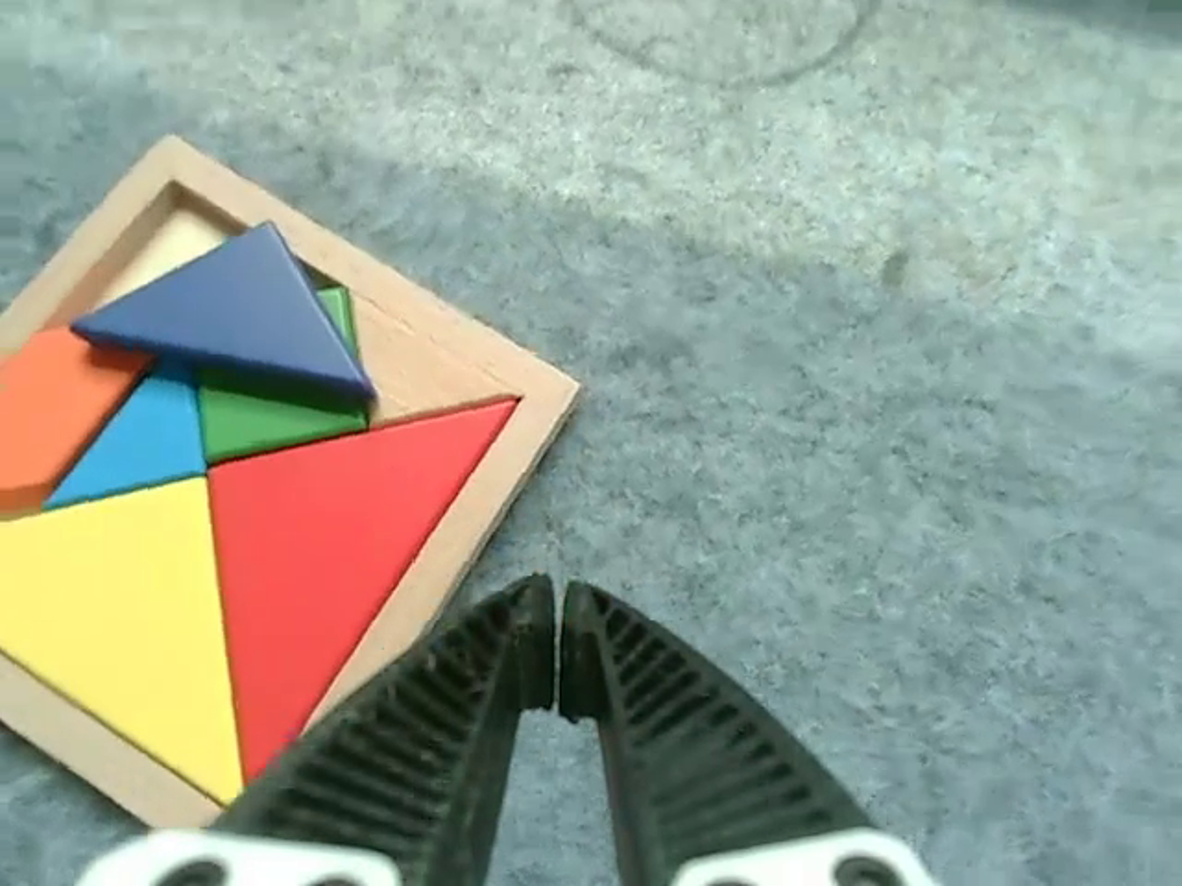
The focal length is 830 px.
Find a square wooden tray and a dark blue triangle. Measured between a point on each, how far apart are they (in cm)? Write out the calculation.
Square wooden tray: pixel (433, 360), depth: about 18.8 cm
Dark blue triangle: pixel (241, 309), depth: about 18.0 cm
Gap in the image plane: about 4.1 cm
Depth gap = 18.8 - 18.0 = 0.8 cm
Straight-line distance = sqrt(gap in the image plane^2 + depth gap^2) = sqrt(4.1^2 + 0.8^2) = 4.2 cm
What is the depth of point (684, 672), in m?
0.10
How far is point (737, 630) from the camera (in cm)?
18.3
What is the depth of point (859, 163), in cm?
22.0
